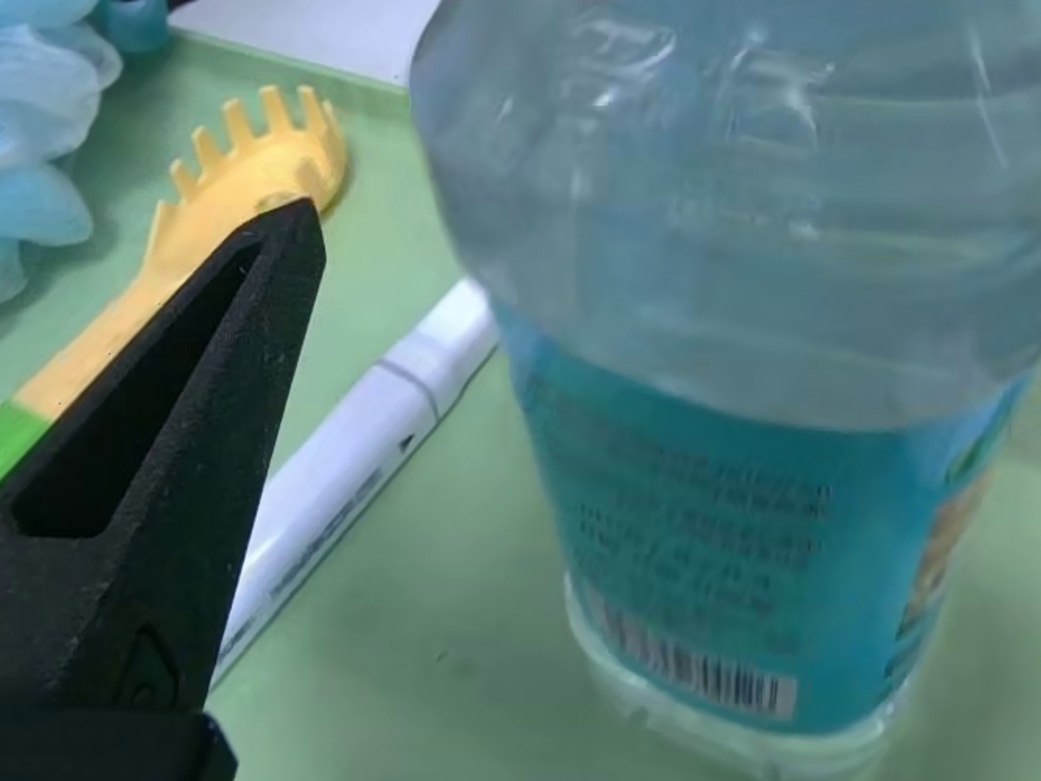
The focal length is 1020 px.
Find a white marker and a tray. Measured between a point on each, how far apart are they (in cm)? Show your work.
White marker: pixel (321, 487), depth ≈ 20.3 cm
Tray: pixel (411, 693), depth ≈ 18.8 cm
Gap across the image ≈ 4.1 cm
Depth gap = 20.3 − 18.8 = 1.5 cm
Straight-line distance = √(gap across the image² + depth gap²) = √(4.1² + 1.5²) = 4.4 cm
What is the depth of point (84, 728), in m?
0.06
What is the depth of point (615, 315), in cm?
9.1
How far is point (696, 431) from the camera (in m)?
0.09
